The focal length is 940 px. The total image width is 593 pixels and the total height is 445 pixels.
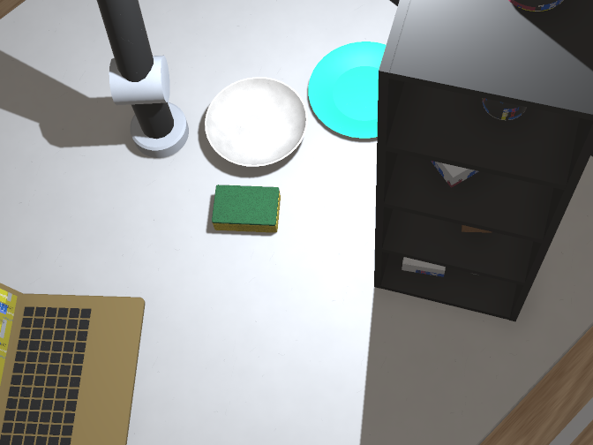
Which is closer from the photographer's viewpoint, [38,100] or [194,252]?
[194,252]

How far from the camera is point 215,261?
1.570 m

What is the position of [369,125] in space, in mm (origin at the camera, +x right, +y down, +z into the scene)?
(127, -169, 1647)

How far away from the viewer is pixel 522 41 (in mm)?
967

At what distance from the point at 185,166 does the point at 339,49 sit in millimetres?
352

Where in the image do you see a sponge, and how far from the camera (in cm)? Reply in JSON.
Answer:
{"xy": [246, 208], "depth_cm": 156.8}

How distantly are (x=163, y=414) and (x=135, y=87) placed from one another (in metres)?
0.514

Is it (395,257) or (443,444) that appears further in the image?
(395,257)

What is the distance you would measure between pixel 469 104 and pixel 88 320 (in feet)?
2.437

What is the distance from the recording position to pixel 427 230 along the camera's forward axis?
138.9 centimetres

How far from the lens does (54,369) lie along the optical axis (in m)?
1.498

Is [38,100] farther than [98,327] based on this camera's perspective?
Yes

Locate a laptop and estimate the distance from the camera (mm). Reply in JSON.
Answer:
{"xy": [18, 363], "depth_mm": 1506}

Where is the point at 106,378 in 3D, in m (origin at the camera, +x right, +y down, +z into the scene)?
(-0.300, 0.245, 1.487)

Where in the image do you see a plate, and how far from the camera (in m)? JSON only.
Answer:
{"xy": [348, 88], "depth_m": 1.688}

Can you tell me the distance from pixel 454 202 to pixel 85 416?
0.667m

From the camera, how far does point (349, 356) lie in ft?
4.879

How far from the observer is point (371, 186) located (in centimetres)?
160.8

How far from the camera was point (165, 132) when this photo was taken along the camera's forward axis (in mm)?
1628

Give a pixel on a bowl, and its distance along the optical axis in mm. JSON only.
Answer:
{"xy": [256, 122], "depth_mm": 1672}

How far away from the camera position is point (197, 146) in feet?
5.460
